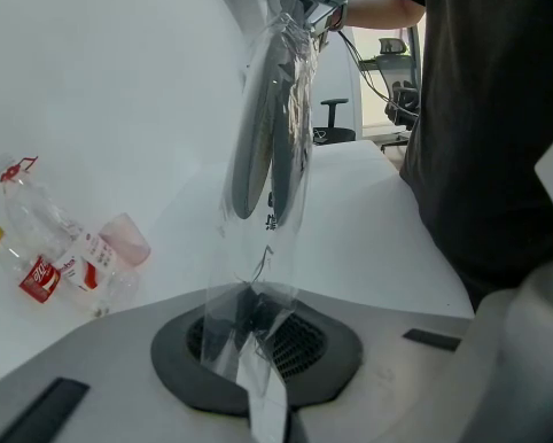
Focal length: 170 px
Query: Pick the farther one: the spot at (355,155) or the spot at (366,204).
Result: spot at (355,155)
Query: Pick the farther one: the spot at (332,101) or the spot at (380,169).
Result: spot at (332,101)
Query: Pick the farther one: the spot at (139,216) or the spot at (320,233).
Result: spot at (139,216)
